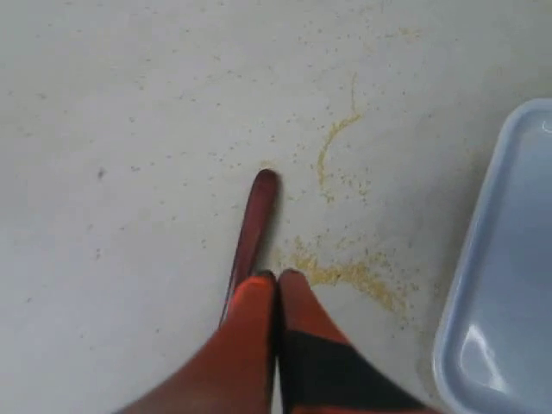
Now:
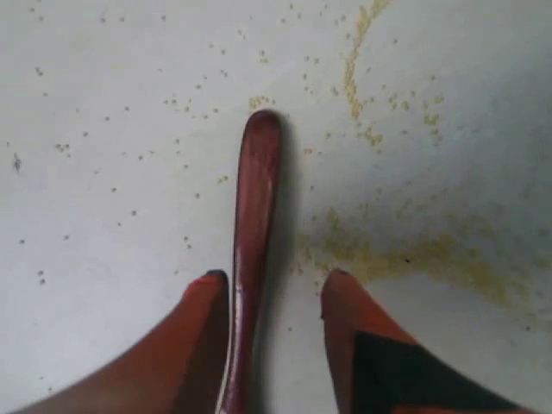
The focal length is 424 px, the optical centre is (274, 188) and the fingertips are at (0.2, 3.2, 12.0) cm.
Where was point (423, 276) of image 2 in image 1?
[346, 286]
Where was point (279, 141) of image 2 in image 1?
[275, 188]
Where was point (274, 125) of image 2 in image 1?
[274, 178]
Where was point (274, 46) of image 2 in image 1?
[280, 134]
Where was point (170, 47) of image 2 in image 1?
[218, 122]
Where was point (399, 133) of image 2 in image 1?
[344, 197]
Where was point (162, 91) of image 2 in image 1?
[208, 146]
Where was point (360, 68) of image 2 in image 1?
[327, 156]
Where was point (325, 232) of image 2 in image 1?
[292, 249]
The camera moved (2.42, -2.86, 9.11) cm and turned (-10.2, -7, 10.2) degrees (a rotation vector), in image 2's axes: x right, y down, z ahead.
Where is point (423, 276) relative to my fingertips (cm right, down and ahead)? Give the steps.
Same point in image 1: (346, 286)
Lens distortion: small
With the camera's turn undone = (346, 286) rotated by (10.2, 7, -10.2) degrees = (408, 192)
Disparity in y = 192 - 276 = -84 px
Pixels from centre = 192 - 188 = 4 px
Depth = (focal length * move down - pixels from centre * move ahead) / disparity = (424 * (-2.86) - 4 * 9.11) / (-84) = (-1212.64 - 36.44) / (-84) = -1249.08 / (-84) = 14.9 cm
Right of the camera = (x - centre x) * depth / focal length = (423 - 274) * 14.9 / 424 = 5.2 cm
Down from the camera = (y - centre y) * depth / focal length = (276 - 188) * 14.9 / 424 = 3.1 cm
From the fingertips = (right, down, depth) - fingertips = (5.2, 3.1, 14.9) - (0.2, 3.2, 12.0) = (5.0, -0.1, 2.9) cm
If I closed now, would that point be between the fingertips? no
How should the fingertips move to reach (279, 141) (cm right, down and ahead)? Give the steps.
Same point in image 1: (275, 188)
Lens distortion: small
With the camera's turn undone = (275, 188) rotated by (10.2, 7, -10.2) degrees = (321, 107)
Disparity in x = 321 - 279 = 42 px
Pixels from centre = 321 - 274 = 47 px
Depth = (focal length * move right - pixels from centre * move ahead) / disparity = (424 * 2.42 - 47 * 9.11) / 42 = (1026.08 - 428.17) / 42 = 597.91 / 42 = 14.2 cm
Right of the camera = (x - centre x) * depth / focal length = (279 - 274) * 14.2 / 424 = 0.2 cm
Down from the camera = (y - centre y) * depth / focal length = (141 - 188) * 14.2 / 424 = -1.6 cm
From the fingertips = (right, down, depth) - fingertips = (0.2, -1.6, 14.2) - (0.2, 3.2, 12.0) = (0.0, -4.8, 2.2) cm
If I closed now, would that point be between the fingertips? no
